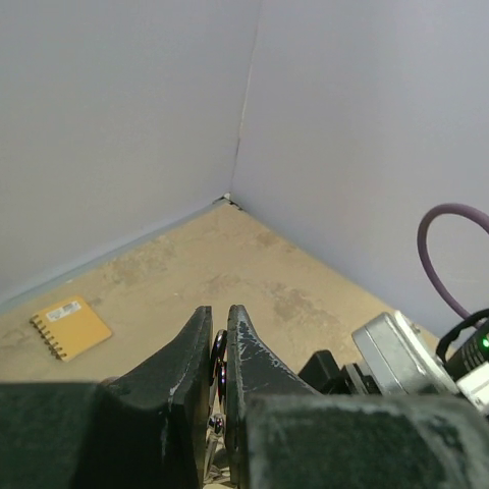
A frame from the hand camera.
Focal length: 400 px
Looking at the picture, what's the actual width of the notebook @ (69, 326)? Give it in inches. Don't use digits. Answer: Three inches
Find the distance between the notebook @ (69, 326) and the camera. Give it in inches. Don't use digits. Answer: Twenty-four inches
